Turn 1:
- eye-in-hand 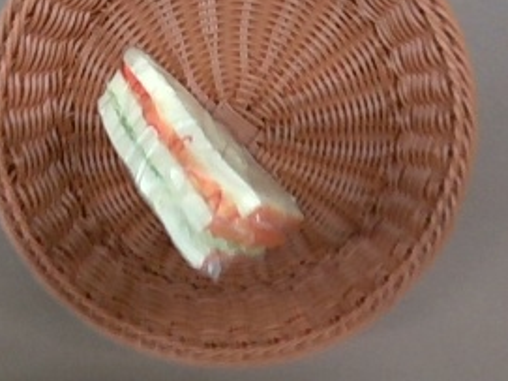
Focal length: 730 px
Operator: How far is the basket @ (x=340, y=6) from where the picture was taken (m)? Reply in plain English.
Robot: Approximately 0.459 meters.
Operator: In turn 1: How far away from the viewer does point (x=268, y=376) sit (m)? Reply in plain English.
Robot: I'd say 0.535 meters.
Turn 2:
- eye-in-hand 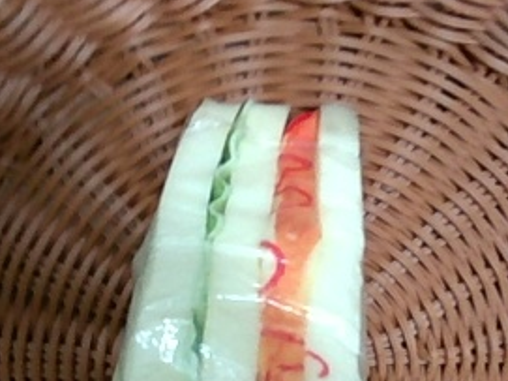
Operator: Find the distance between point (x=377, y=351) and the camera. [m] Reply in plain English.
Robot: Looks like 0.236 meters.
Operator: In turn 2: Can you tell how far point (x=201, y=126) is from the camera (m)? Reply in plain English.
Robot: About 0.204 meters.
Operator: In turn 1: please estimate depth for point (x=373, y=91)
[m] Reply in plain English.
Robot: Approximately 0.473 meters.
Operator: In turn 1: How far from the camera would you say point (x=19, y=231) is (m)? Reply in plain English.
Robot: Around 0.442 meters.
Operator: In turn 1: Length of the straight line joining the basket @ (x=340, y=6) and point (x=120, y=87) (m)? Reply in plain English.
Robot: About 0.144 meters apart.
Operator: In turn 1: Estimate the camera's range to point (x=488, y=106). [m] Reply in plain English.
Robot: About 0.490 meters from the camera.
